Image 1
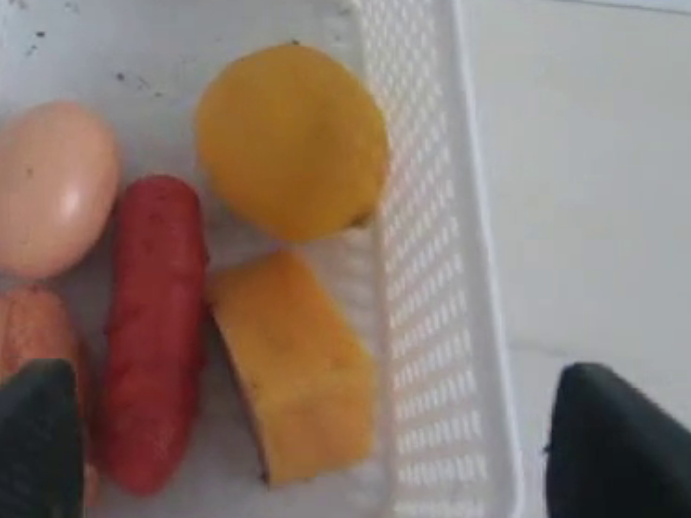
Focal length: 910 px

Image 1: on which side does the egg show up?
Left
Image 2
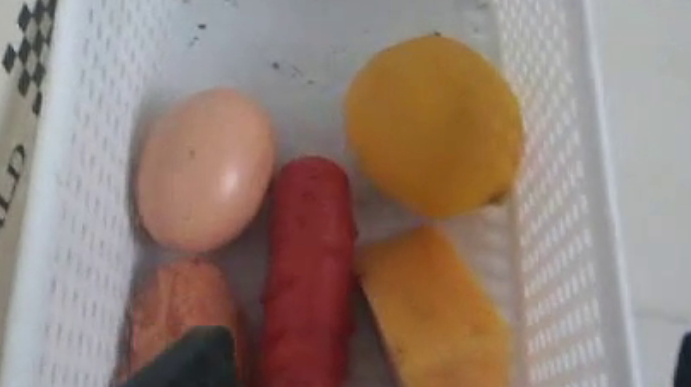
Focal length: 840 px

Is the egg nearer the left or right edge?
Left
